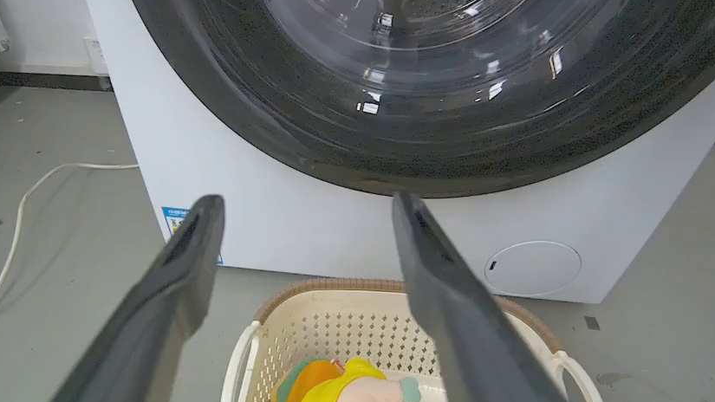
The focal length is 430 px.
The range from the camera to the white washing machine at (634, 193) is 47 cm.
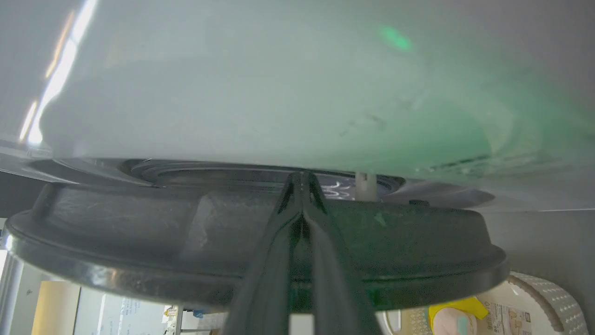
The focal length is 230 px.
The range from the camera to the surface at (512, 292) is 41 cm.
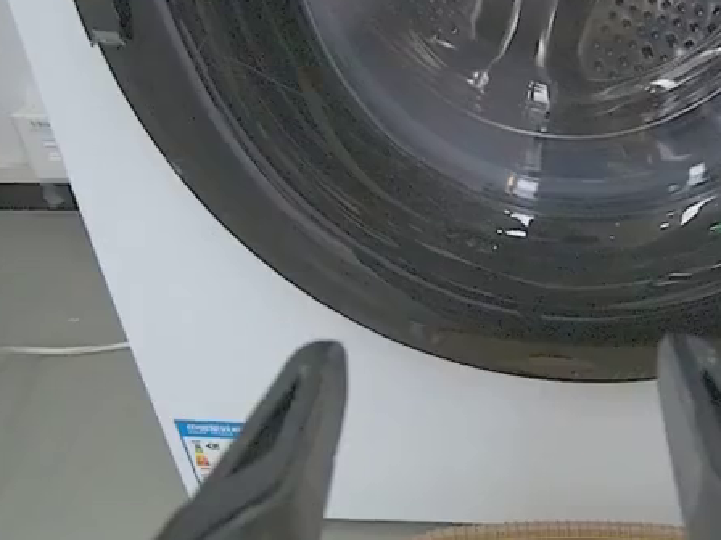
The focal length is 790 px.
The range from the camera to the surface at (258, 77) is 42 cm.
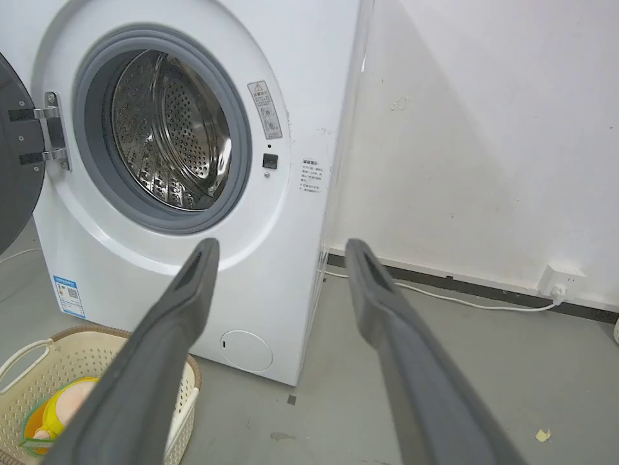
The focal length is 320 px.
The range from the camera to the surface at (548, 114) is 84 cm.
